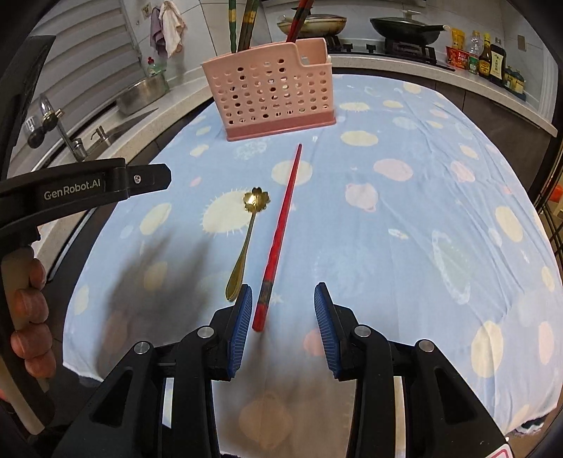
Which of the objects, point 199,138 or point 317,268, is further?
point 199,138

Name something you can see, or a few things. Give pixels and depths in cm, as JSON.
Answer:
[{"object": "pink perforated utensil holder", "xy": [271, 92], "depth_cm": 26.5}, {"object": "single red chopstick", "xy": [280, 233], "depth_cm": 19.7}, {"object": "gold spoon", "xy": [246, 240], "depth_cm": 20.0}]

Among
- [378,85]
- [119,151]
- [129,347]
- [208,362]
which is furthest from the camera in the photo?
[378,85]

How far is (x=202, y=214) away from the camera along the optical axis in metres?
0.23

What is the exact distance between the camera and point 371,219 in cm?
18.9

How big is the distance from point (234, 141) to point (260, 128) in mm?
49

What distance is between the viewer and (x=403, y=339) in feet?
0.40

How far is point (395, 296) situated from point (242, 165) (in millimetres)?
237

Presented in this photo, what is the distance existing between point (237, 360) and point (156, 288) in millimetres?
151

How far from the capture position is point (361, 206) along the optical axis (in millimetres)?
200

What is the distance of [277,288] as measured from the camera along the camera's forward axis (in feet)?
0.54

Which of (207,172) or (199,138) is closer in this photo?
(207,172)

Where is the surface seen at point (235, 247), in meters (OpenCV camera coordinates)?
(-0.043, 0.010, 0.197)

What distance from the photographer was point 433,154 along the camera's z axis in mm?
232

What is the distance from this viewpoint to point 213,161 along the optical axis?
298 mm

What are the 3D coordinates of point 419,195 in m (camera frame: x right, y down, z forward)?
(0.144, -0.044, 0.195)

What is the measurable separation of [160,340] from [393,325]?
0.608ft

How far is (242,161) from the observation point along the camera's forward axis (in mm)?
280
